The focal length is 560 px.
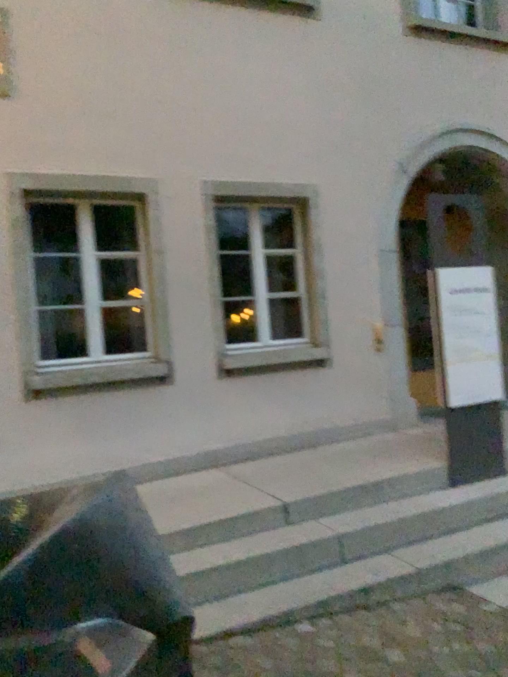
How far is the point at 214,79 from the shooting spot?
4.67 meters

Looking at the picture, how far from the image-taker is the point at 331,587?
2.91 m

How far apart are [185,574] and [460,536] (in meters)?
1.63

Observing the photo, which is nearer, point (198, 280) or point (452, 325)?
point (452, 325)

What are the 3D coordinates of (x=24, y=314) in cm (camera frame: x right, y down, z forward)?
(-162, -12, 398)

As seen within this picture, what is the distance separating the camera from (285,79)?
16.2 feet

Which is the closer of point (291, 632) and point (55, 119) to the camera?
point (291, 632)

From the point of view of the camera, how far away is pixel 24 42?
13.3 feet

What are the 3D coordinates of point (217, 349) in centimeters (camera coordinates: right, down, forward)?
(-29, 14, 454)

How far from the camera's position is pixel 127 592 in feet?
3.78

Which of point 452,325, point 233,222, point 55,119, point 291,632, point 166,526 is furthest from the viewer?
point 233,222

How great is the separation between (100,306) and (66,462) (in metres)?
1.20

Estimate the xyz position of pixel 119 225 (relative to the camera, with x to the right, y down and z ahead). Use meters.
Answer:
(-1.07, -0.85, 4.52)

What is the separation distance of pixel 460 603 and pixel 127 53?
4354mm

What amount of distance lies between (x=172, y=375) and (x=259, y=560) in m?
1.75

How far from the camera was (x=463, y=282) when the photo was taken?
3926mm

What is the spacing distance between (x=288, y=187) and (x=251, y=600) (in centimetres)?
332

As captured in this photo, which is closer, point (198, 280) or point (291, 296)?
point (198, 280)

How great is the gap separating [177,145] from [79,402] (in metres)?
2.14

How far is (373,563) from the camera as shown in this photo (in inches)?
122

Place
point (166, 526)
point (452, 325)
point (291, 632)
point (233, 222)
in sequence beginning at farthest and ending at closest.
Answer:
point (233, 222) → point (452, 325) → point (166, 526) → point (291, 632)

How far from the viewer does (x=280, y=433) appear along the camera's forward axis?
473cm

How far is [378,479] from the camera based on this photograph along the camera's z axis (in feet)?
12.3
